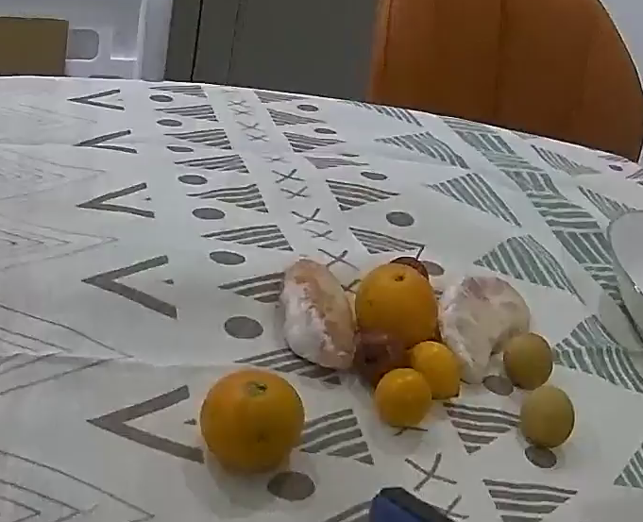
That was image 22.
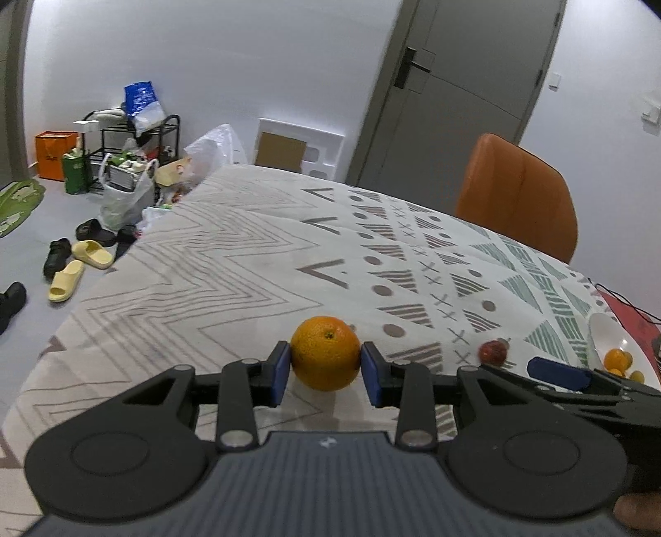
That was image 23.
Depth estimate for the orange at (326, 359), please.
5.3 in

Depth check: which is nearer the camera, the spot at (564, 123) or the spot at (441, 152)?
The spot at (564, 123)

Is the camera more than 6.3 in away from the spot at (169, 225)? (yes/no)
Yes

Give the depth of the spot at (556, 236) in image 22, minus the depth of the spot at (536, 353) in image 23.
9.7 in

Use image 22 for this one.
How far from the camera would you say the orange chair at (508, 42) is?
37.0 in

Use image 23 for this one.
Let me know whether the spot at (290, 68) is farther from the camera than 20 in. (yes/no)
Yes

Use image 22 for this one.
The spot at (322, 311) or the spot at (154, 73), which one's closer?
The spot at (322, 311)

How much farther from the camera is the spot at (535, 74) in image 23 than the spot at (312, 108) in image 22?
21.3 in

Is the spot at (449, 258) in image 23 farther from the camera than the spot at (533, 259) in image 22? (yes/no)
No

